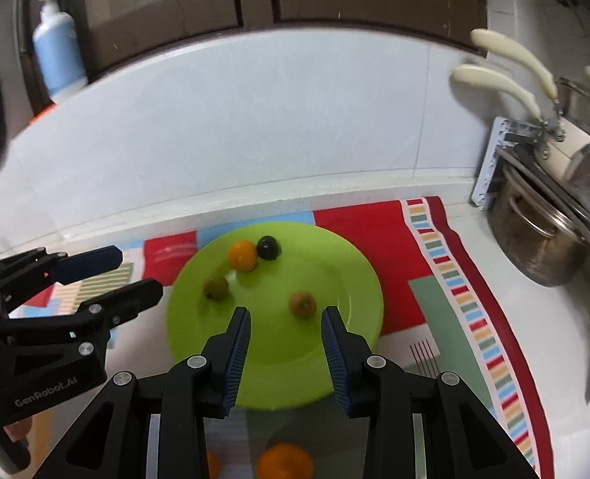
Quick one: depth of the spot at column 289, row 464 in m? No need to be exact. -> 0.12 meters
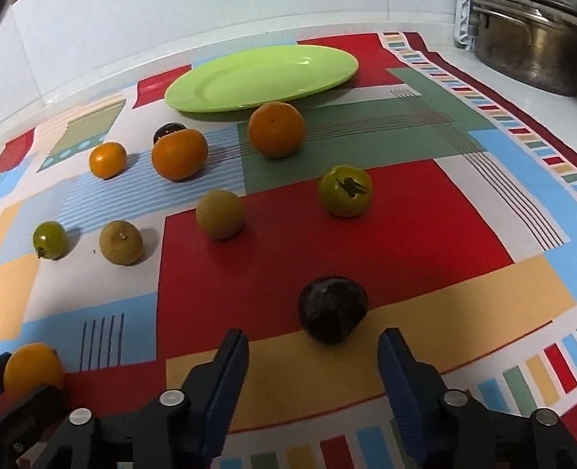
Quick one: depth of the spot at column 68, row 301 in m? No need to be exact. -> 0.16 meters
